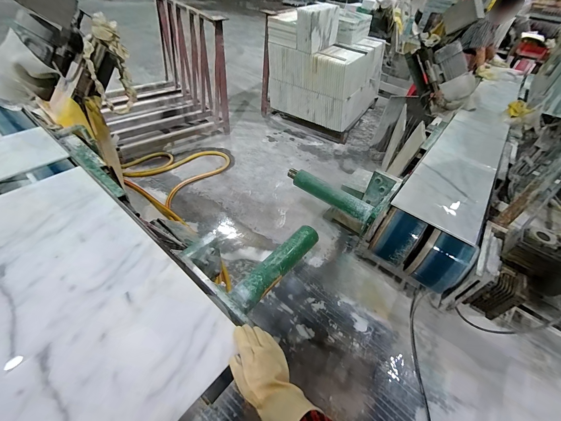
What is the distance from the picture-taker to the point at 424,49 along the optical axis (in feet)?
5.752

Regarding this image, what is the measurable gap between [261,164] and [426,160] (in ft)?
4.674

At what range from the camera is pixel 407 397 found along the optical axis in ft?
3.850

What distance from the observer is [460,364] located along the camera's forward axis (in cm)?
129.9

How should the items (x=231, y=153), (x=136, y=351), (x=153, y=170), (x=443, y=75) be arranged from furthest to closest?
(x=231, y=153)
(x=153, y=170)
(x=443, y=75)
(x=136, y=351)

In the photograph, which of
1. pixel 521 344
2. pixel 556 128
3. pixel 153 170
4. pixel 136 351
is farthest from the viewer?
pixel 153 170

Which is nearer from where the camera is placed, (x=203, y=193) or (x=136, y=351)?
(x=136, y=351)

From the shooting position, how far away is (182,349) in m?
0.555

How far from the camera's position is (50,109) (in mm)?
1223

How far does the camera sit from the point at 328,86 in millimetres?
2328

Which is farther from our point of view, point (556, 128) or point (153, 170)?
point (153, 170)

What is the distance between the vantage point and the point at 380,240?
98.6cm

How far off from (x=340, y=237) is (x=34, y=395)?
160.9 cm

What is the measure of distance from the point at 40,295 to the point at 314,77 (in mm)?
2407

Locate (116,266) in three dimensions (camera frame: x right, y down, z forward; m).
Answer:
(-0.442, 0.150, 0.681)

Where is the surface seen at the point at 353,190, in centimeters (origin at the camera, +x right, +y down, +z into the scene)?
(47.4, -13.1, 162.6)

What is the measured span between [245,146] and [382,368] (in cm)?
207.3

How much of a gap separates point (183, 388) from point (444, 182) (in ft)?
3.905

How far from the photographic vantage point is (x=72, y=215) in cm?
78.0

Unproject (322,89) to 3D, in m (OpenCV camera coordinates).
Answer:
(0.392, -1.137, 2.371)

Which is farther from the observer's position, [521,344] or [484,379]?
[521,344]

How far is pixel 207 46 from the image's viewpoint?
218.5 cm

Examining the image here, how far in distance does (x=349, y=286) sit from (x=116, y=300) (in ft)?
4.200
